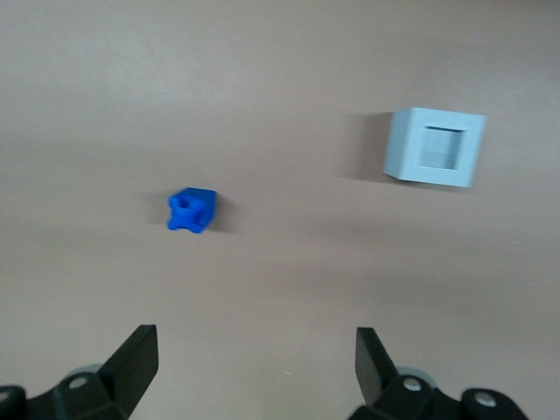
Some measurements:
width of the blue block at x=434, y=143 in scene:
116 millimetres.
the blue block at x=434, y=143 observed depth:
433 millimetres.
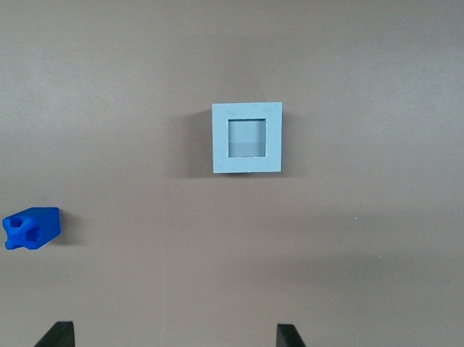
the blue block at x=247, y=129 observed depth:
458 millimetres.
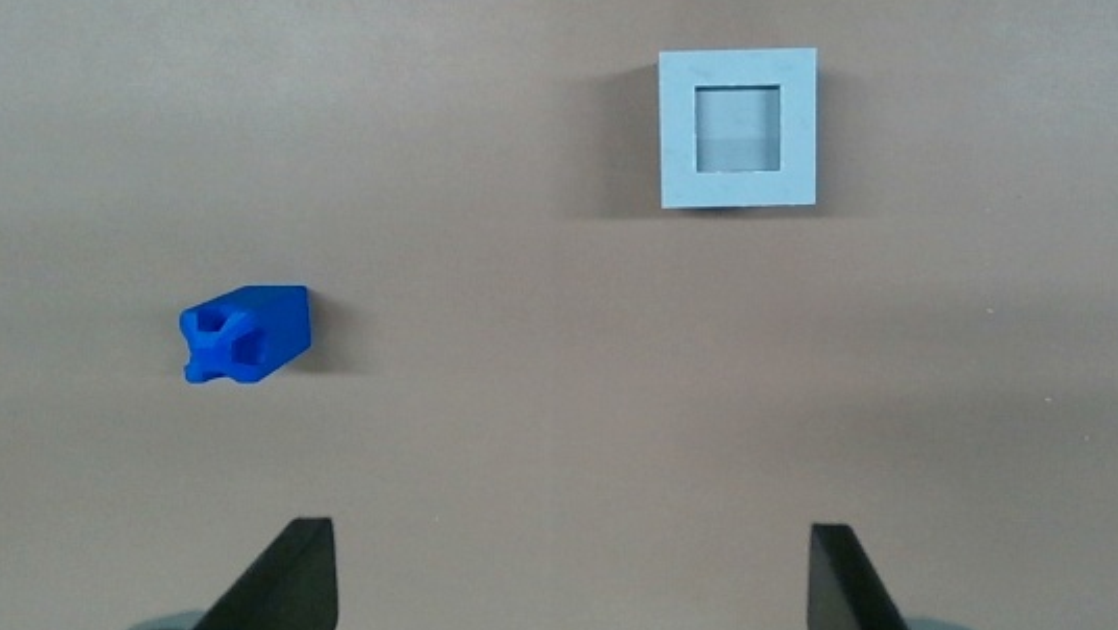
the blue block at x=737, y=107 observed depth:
476 millimetres.
